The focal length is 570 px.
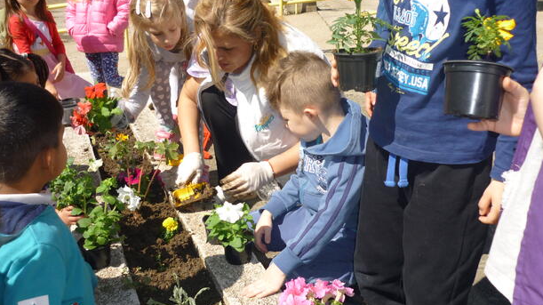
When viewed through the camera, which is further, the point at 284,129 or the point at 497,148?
the point at 284,129

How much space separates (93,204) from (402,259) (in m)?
1.46

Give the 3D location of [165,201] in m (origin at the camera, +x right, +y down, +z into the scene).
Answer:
(-0.61, 0.28, 3.27)

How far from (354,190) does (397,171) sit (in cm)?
31

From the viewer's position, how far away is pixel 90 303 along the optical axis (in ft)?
6.35

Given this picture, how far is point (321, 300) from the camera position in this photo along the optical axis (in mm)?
2059

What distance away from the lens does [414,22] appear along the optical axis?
1811 mm

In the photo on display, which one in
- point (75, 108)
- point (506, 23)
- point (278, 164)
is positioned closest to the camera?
point (506, 23)

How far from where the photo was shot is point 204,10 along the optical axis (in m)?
2.65

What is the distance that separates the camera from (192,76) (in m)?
3.22

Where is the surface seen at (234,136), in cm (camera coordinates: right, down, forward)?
(-21, -9, 315)

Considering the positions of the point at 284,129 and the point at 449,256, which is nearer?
the point at 449,256

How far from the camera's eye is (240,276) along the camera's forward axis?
2412 mm

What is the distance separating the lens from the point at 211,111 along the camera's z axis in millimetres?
3116

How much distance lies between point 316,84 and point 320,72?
60mm

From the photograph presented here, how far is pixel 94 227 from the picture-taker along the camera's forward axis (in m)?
2.41

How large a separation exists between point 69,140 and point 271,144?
5.27 ft

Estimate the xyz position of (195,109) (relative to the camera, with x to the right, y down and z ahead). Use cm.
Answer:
(-43, -24, 323)

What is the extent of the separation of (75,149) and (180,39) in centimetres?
102

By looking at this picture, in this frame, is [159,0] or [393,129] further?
[159,0]

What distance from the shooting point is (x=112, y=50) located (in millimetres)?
4662

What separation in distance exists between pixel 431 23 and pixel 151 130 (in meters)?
2.80

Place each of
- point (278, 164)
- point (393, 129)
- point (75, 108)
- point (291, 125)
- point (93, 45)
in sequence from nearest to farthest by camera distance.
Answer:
point (393, 129) → point (291, 125) → point (278, 164) → point (75, 108) → point (93, 45)
